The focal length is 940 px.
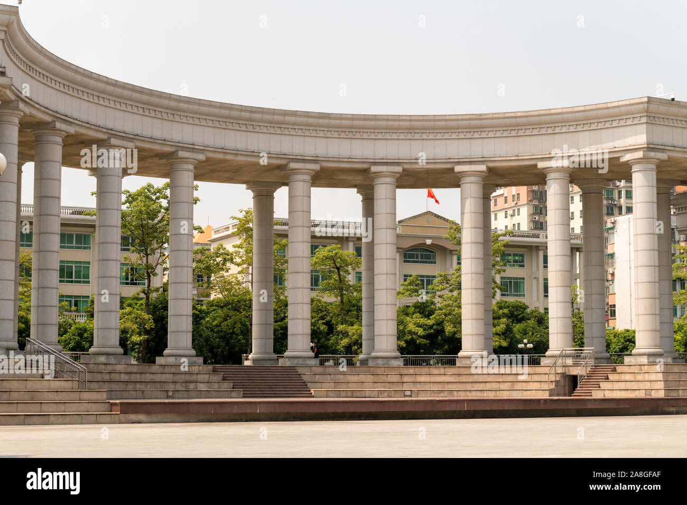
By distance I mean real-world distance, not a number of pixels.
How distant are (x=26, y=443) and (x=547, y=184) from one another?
3583 centimetres

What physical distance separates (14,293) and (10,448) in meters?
20.9

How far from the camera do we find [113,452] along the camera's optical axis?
65.8ft

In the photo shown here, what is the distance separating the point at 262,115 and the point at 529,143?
1487cm

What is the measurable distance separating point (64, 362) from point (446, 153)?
24.2 m

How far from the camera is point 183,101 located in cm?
4875

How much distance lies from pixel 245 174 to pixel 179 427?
1000 inches

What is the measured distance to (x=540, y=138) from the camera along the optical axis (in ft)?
171

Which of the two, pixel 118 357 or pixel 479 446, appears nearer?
pixel 479 446

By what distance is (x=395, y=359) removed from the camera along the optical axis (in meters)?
51.7

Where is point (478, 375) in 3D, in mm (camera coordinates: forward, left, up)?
(49812, -7151, -6507)

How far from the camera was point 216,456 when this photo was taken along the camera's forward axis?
62.1ft

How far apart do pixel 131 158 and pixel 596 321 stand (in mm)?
28386

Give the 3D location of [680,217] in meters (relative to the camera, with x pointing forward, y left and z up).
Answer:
(65.62, -23.54, 2.45)

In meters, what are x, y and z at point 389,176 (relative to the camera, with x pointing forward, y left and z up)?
(52.72, -2.59, 4.25)

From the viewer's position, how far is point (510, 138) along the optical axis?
173 feet

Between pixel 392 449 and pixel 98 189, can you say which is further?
pixel 98 189

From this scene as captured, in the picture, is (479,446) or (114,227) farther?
(114,227)

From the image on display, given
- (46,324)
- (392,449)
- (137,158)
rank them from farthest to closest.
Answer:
(137,158) > (46,324) > (392,449)

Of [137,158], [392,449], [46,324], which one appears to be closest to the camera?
[392,449]

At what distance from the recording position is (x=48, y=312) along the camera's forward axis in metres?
42.8

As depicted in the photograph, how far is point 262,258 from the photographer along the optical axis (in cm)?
5572

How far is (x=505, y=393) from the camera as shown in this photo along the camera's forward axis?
155ft
